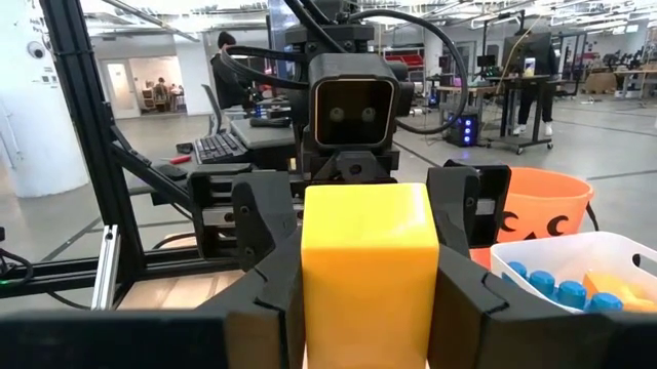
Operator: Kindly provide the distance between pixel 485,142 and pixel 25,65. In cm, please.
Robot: 523 centimeters.
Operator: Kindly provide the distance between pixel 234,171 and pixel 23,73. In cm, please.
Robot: 434 centimeters.
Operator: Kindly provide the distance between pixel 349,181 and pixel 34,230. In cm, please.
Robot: 361 centimeters.
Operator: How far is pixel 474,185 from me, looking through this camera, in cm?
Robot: 18 centimeters.
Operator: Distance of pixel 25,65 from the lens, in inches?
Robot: 126 inches.
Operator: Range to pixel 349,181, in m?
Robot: 0.19 meters.
